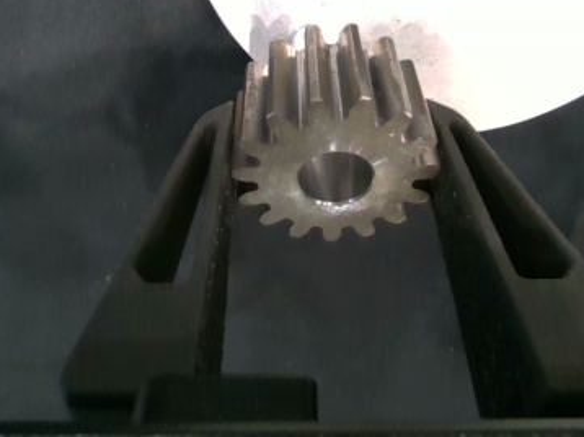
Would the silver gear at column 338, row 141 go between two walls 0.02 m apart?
No.

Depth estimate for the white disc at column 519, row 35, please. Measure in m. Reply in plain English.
The white disc at column 519, row 35 sits 0.141 m from the camera.

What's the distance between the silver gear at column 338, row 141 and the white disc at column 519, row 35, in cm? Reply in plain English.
A straight line from the silver gear at column 338, row 141 to the white disc at column 519, row 35 would be 7.4 cm long.

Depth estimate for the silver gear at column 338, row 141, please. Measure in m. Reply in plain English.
The range from the camera to the silver gear at column 338, row 141 is 0.098 m.

